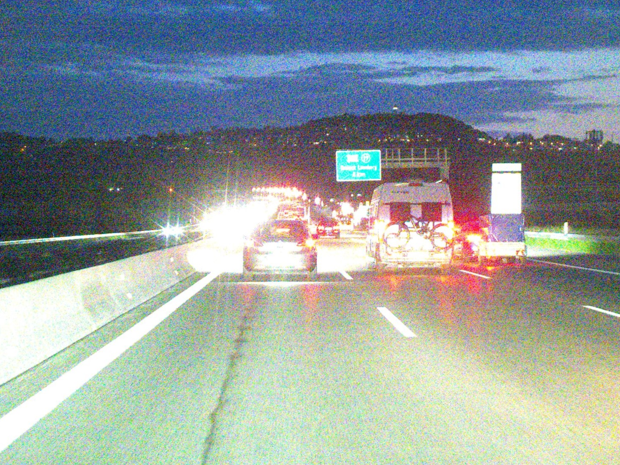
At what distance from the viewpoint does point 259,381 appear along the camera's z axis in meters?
13.6

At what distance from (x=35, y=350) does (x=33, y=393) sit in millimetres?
2076

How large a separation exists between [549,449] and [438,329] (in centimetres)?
974

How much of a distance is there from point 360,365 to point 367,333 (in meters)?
4.00

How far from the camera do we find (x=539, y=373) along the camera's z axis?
1434 centimetres

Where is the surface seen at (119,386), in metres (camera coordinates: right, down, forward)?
(-1.70, 1.37, 13.14)

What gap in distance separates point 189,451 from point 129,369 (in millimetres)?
5208

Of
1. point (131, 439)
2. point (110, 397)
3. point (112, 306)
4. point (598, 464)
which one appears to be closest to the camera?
point (598, 464)

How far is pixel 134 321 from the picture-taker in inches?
824

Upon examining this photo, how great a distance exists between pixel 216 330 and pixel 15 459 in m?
10.2

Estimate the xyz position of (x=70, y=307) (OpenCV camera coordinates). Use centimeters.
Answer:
(-288, 89, 1761)

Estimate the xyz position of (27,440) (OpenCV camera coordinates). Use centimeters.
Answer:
(-193, 141, 1000)

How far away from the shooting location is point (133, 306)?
74.8 ft

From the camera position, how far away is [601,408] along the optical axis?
1171 cm

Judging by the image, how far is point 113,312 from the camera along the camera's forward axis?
68.0 ft

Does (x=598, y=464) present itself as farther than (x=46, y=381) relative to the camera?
No

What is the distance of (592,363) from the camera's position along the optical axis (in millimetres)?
15222

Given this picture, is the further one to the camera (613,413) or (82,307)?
(82,307)

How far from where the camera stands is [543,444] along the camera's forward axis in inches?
390

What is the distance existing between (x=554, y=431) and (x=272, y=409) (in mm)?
2307

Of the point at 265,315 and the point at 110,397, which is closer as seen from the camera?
the point at 110,397

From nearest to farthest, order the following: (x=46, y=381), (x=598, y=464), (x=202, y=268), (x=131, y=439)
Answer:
(x=598, y=464)
(x=131, y=439)
(x=46, y=381)
(x=202, y=268)

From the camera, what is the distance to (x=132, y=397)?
12290 mm
